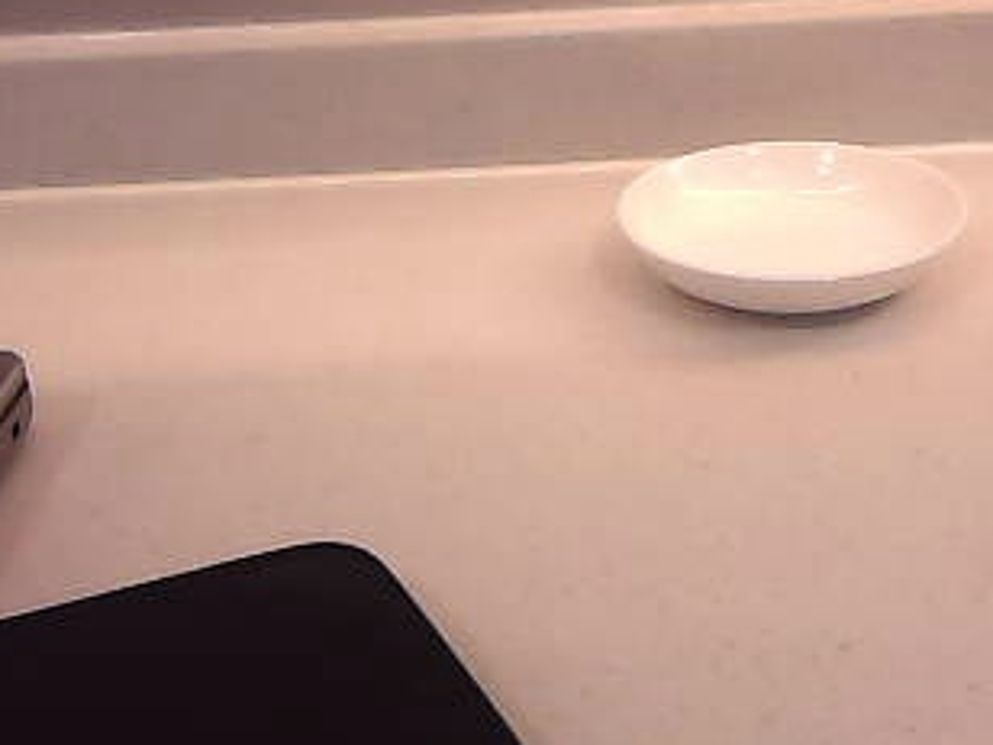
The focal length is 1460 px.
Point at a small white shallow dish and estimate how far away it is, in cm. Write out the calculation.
Location: (791, 220)
Edges: (617, 230), (965, 230)
Size in pixels = 965 − 617 = 348 px
Actual size ≈ 9.8 cm
Depth = focal length × actual size / size in pixels = 1460 × 9.8 / 348 = 41.1 cm
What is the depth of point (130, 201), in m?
0.51
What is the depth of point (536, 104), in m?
0.51
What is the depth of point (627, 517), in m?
0.32
